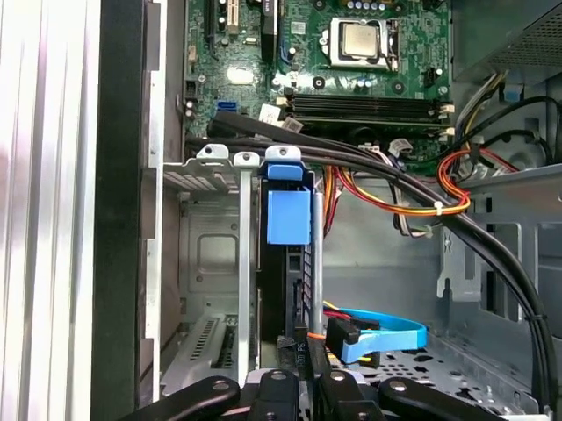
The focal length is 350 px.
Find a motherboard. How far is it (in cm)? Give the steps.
Pixel: (354, 69)
Endpoints: (184, 87), (449, 87)
Size in the image = 449 - 184 = 265 px
Actual size ~ 24.3 cm
Depth = focal length * actual size / size in the image = 350 * 24.3 / 265 = 32.1 cm
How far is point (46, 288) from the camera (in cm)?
14.5
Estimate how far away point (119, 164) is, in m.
0.15
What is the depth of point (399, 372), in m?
0.24
